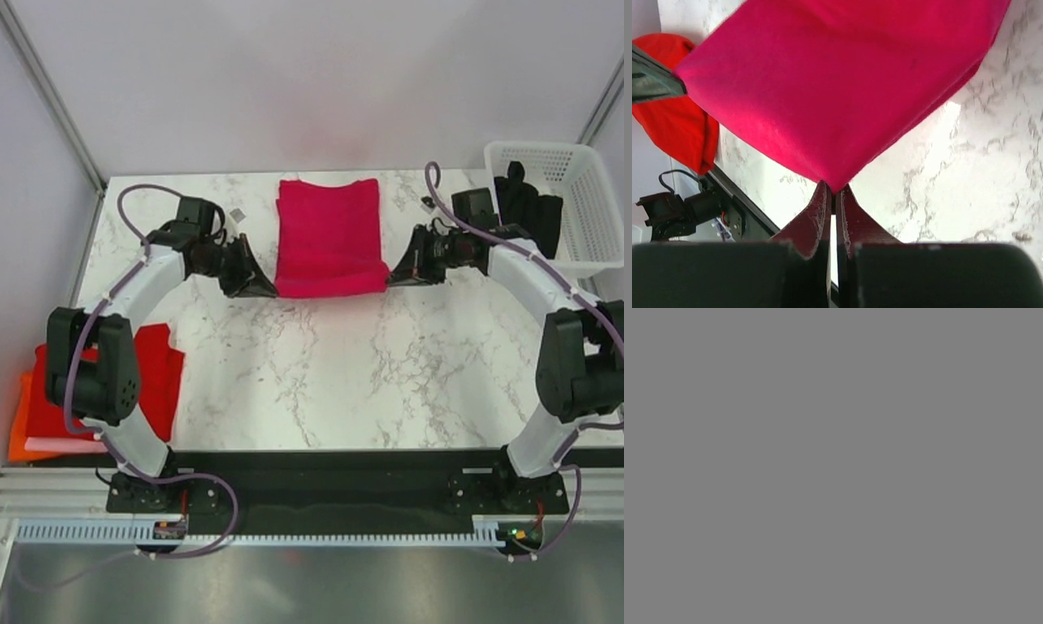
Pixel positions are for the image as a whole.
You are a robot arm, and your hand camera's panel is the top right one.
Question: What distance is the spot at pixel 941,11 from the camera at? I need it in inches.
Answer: The camera is 7.3 inches from the spot at pixel 941,11.

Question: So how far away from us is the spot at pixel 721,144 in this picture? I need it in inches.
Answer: That's 22.4 inches.

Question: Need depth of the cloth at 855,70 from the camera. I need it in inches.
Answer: It's roughly 7.5 inches from the lens.

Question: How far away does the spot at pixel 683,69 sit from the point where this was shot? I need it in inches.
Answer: Looks like 10.6 inches.

